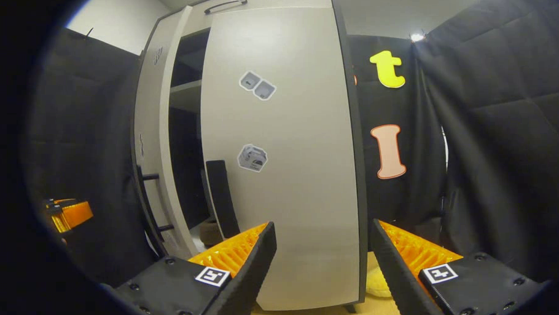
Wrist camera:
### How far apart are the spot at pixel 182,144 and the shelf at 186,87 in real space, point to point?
roughly 26.6 centimetres

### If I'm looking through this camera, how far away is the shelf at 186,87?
roughly 40.0 centimetres

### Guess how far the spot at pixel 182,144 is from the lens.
roughly 60.6 centimetres

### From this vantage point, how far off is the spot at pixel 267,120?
roughly 30.8 centimetres

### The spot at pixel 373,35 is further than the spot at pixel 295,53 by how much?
roughly 61.6 centimetres

